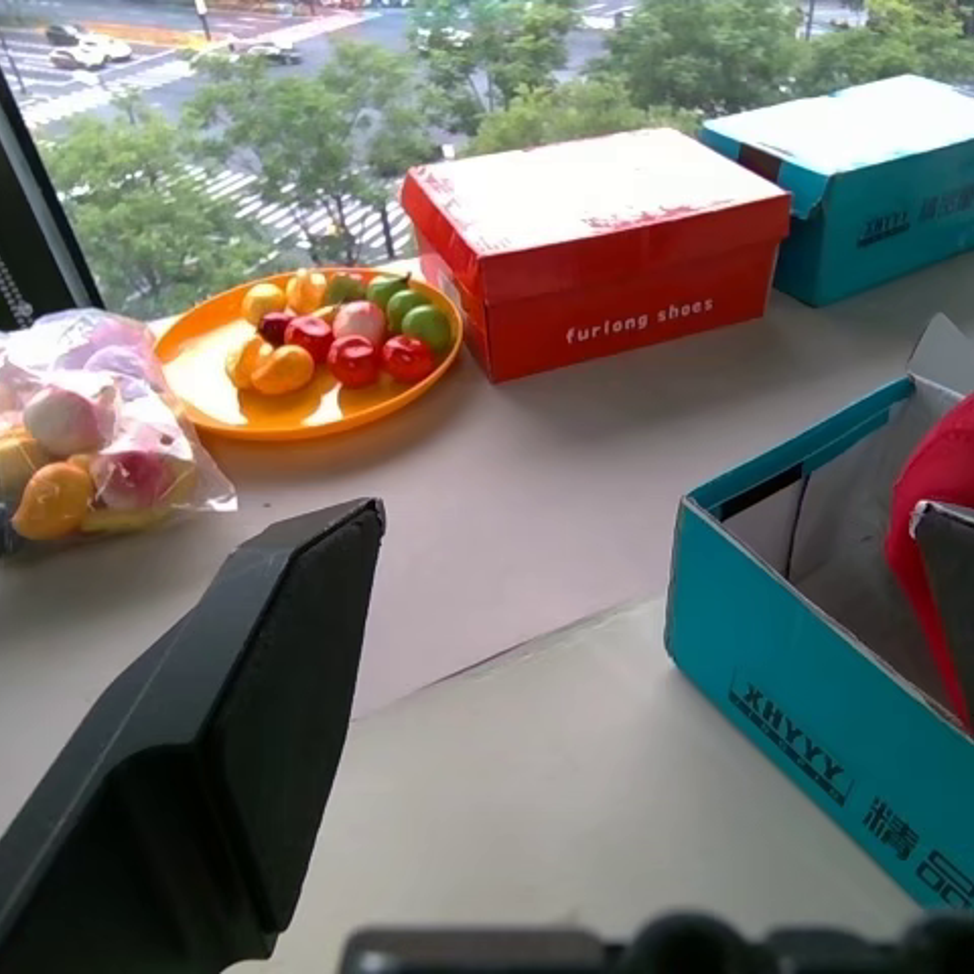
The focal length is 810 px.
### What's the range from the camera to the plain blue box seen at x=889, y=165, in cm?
Approx. 52.5 cm

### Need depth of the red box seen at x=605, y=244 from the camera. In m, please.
Approx. 0.464 m

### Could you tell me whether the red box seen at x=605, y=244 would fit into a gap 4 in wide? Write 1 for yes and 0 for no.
0

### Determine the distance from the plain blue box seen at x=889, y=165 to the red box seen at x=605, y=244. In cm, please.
Approx. 21.0 cm

